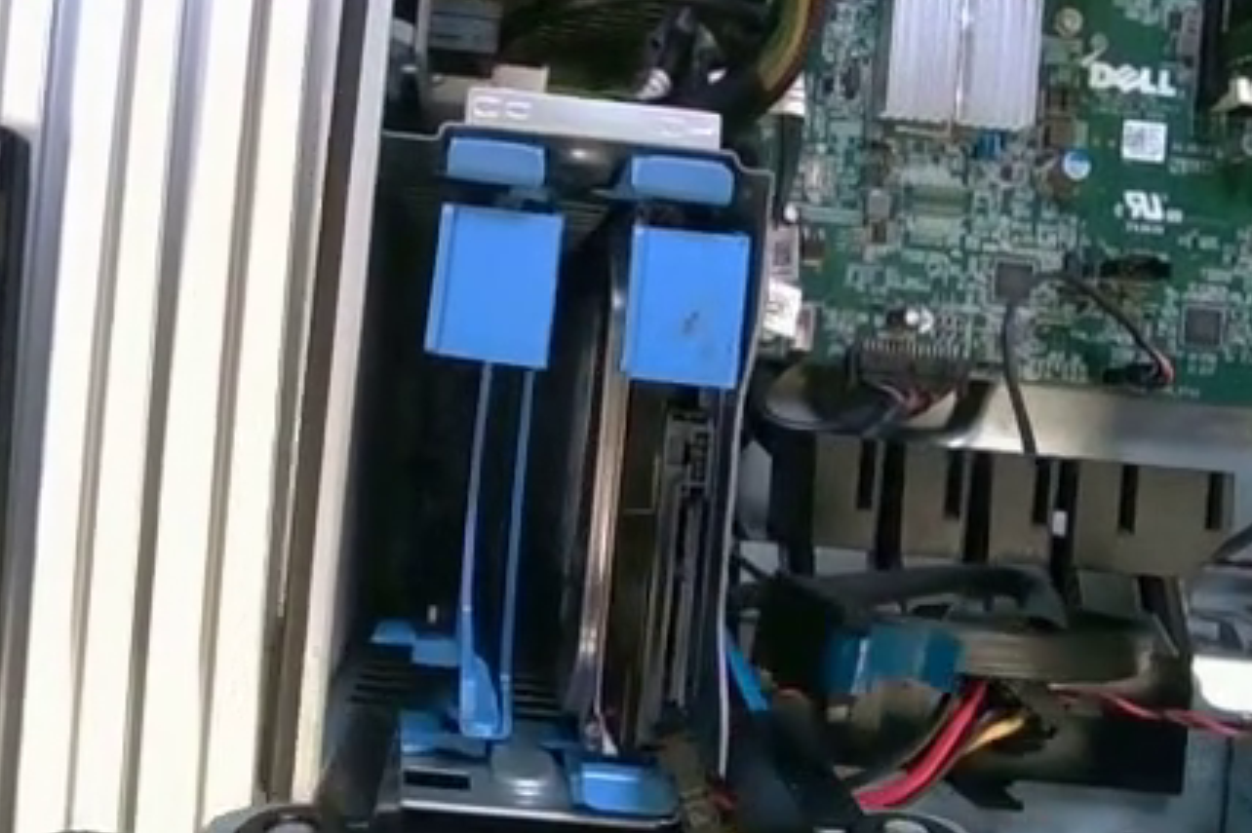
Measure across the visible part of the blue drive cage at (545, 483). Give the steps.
Actual size ≈ 12.0 cm
Endpoints: (513, 820), (578, 140)
Apparent size = √((578 − 513)² + (820 − 140)²) = 683 px
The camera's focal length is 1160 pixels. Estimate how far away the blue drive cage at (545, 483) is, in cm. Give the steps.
Distance = focal length × actual size ÷ apparent size = 1160 × 12.0 ÷ 683 = 20.4 cm
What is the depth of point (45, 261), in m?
0.36
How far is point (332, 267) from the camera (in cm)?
18.5
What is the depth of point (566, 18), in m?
0.26
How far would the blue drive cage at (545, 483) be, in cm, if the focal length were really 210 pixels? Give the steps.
Distance = focal length × actual size ÷ apparent size = 210 × 12.0 ÷ 683 = 3.7 cm
